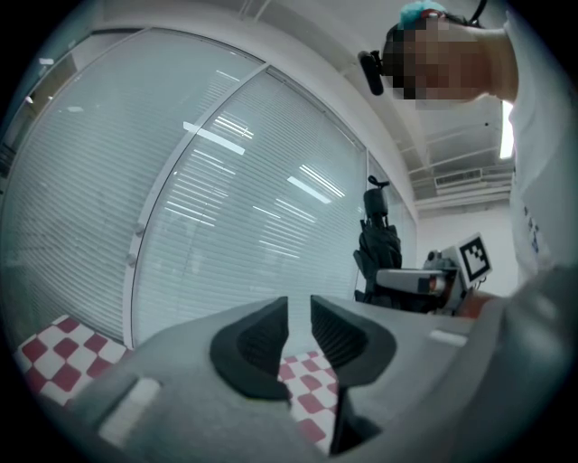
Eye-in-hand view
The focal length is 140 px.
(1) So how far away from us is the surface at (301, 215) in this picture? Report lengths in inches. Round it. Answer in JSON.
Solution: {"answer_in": 27}
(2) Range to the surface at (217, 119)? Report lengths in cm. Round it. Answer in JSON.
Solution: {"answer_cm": 47}
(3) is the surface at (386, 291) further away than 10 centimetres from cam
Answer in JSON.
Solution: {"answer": true}
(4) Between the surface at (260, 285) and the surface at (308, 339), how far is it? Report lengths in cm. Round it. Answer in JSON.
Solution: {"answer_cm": 46}
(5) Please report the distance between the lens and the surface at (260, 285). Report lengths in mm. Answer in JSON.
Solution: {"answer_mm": 540}
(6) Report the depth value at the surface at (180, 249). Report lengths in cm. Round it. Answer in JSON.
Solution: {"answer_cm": 39}
